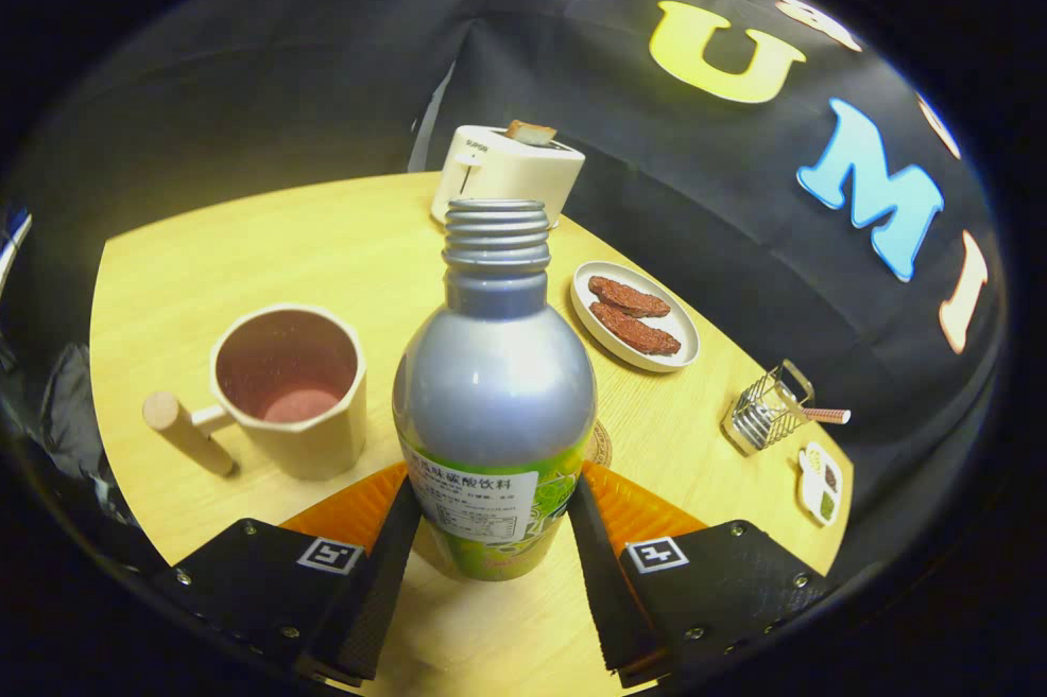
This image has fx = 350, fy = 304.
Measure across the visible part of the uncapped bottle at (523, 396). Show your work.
Physical size ≈ 5.5 cm
Edge pixels: (401, 360), (595, 417)
Size in the image = √((595 - 401)² + (417 - 360)²) = 202 px
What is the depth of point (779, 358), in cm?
51.5
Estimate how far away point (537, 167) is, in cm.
43.1
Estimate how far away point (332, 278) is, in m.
0.350
